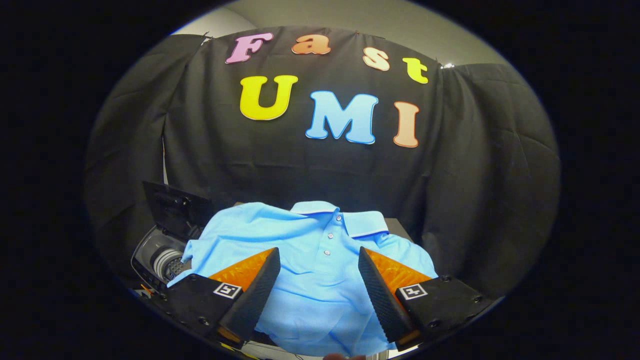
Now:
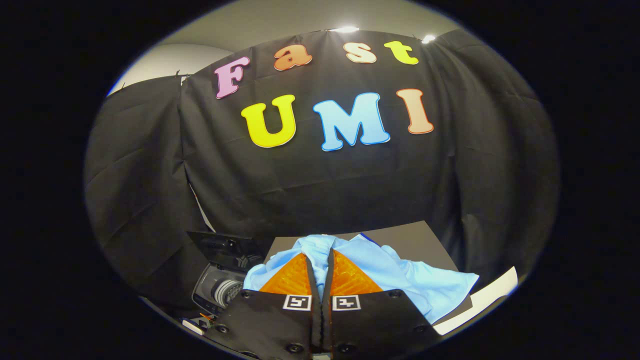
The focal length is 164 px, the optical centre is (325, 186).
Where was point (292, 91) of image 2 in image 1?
[297, 74]
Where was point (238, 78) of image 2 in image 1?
[254, 49]
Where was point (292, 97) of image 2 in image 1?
[295, 79]
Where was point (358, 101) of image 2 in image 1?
[355, 100]
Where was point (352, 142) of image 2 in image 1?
[336, 135]
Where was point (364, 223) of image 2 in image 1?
hidden
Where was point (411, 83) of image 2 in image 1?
[412, 99]
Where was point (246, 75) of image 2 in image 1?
[262, 49]
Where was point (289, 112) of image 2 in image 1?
[287, 91]
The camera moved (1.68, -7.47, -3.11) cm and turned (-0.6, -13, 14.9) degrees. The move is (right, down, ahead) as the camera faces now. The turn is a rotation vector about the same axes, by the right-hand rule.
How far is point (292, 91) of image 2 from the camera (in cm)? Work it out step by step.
Match in image 1: (297, 74)
Lens distortion: too large to triangulate
Depth ≈ 75.4 cm
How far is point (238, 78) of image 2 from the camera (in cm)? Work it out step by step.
Match in image 1: (254, 49)
Lens distortion: too large to triangulate
Depth ≈ 69.9 cm
